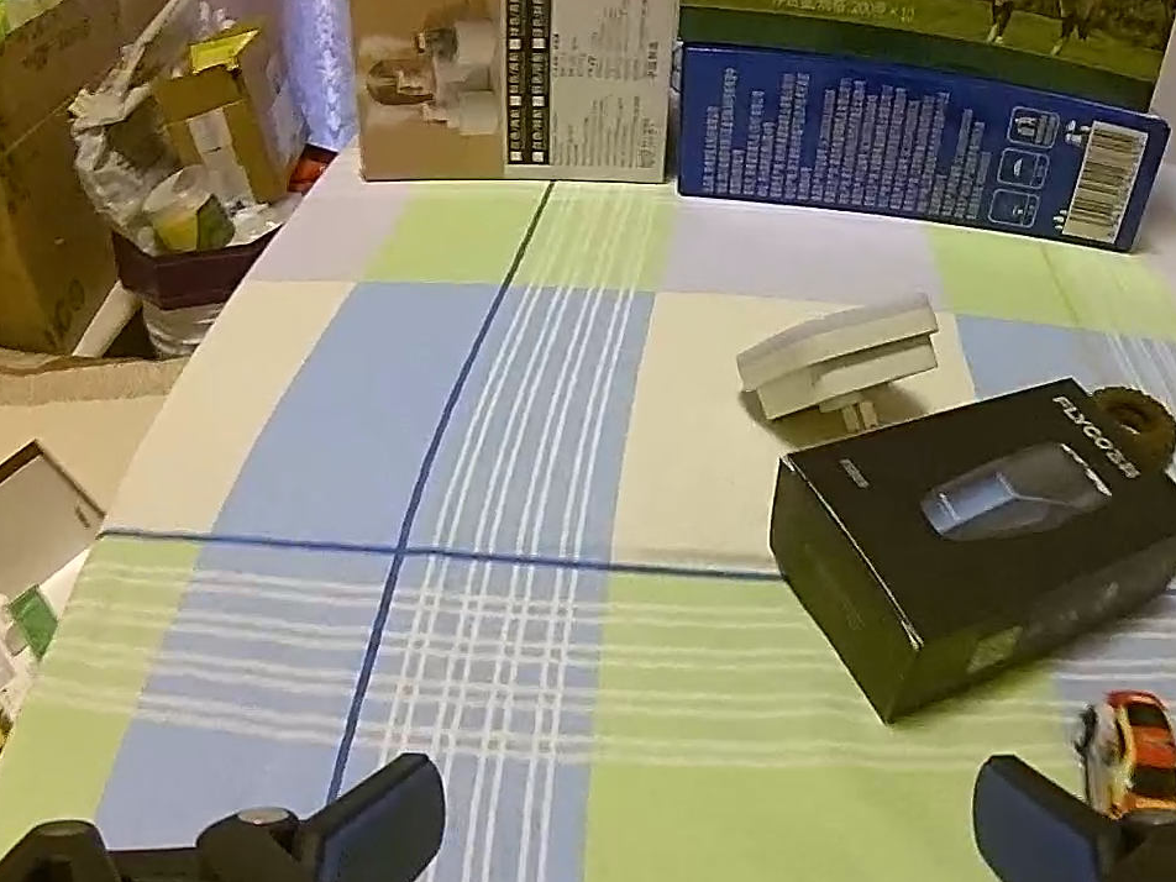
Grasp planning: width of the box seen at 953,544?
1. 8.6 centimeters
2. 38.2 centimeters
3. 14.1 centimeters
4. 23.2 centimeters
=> 1.
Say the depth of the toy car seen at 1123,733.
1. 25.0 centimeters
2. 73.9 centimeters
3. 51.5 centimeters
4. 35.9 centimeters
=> 1.
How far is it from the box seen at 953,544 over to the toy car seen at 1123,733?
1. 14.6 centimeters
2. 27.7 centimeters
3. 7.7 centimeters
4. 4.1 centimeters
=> 3.
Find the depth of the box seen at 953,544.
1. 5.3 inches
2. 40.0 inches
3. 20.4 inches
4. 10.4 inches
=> 4.
